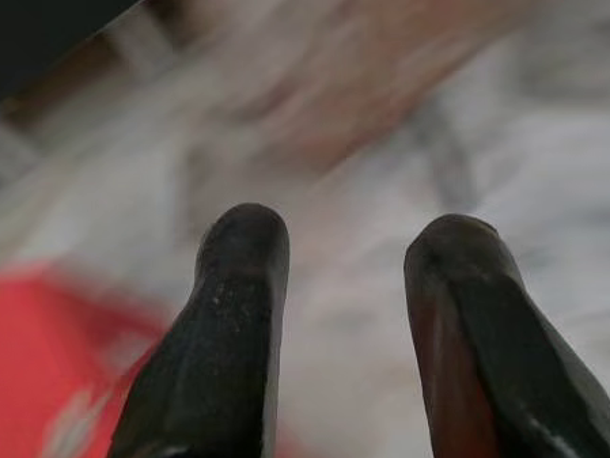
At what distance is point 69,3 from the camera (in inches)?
38.93

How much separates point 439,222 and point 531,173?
2.732 ft

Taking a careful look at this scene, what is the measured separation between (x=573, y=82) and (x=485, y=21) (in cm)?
25.0

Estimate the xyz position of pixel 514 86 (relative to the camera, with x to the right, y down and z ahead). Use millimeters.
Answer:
(358, -243, 933)

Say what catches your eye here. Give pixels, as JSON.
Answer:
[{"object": "keys", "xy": [74, 434]}]

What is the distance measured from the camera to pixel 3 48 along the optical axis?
3.213 feet

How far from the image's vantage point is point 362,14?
578 millimetres

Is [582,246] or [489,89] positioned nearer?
[582,246]

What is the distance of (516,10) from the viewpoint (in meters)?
0.771

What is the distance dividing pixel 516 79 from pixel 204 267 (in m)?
0.974

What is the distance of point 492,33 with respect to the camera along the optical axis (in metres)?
0.763

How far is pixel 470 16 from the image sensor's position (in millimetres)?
732

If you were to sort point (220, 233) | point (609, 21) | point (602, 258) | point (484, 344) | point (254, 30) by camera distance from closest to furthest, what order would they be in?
point (484, 344), point (220, 233), point (254, 30), point (602, 258), point (609, 21)

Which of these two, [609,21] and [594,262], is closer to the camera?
[594,262]

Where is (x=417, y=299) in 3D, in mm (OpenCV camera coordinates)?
(19, 12, 94)

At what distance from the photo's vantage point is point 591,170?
83.8cm

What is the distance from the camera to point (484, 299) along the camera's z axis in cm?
7.2

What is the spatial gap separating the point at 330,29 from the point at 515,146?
0.453 metres
